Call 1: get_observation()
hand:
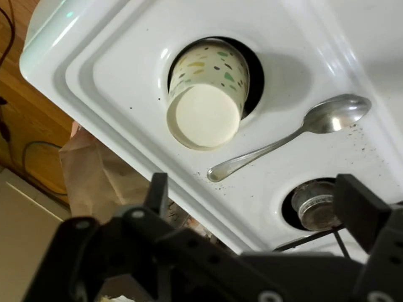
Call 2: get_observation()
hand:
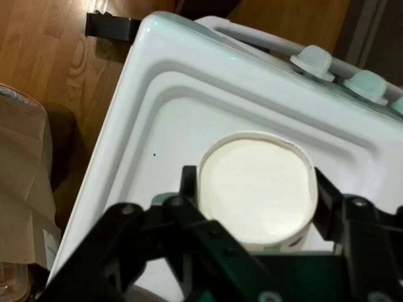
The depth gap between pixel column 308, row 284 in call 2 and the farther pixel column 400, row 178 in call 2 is 21.9cm.
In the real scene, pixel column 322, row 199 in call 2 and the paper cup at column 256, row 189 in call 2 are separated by 3.0cm, point to point.
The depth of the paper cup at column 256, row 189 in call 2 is 15.3cm.
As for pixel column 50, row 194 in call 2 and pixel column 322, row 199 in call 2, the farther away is pixel column 50, row 194 in call 2.
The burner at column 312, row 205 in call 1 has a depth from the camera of 39.6cm.
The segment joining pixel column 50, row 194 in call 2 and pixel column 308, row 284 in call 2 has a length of 47.3cm.
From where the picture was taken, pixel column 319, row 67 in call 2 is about 30.6cm away.
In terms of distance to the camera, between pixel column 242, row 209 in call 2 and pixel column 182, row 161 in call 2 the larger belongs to pixel column 182, row 161 in call 2.
